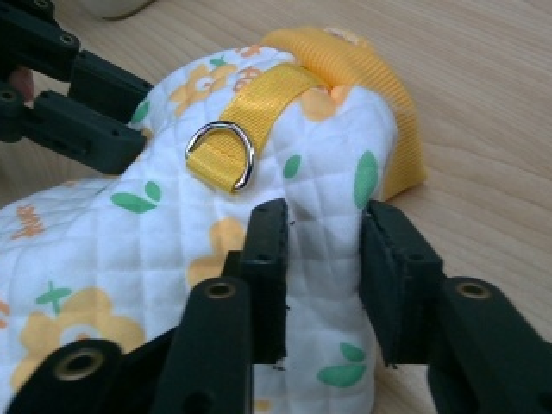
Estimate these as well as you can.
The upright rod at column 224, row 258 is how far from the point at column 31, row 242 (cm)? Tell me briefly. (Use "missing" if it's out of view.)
missing
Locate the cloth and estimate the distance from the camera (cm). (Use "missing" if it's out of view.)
column 97, row 250, 10.4 centimetres
